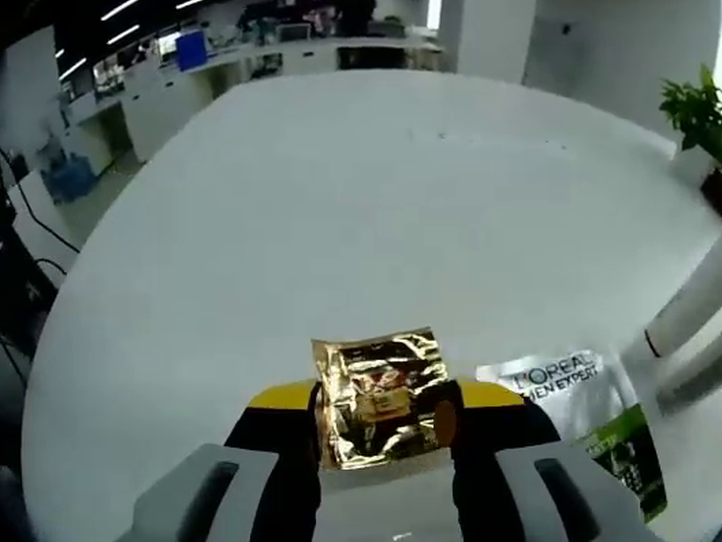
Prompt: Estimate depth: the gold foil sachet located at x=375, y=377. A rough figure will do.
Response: 13 centimeters

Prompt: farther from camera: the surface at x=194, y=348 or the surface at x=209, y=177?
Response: the surface at x=209, y=177

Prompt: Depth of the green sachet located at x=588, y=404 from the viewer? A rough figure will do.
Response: 12 centimeters

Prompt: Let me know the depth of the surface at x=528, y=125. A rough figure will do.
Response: 43 centimeters

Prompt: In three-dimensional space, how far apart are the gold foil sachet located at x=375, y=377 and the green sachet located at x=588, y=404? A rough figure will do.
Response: 14 centimeters

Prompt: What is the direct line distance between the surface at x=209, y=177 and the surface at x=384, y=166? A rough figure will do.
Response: 21 centimeters

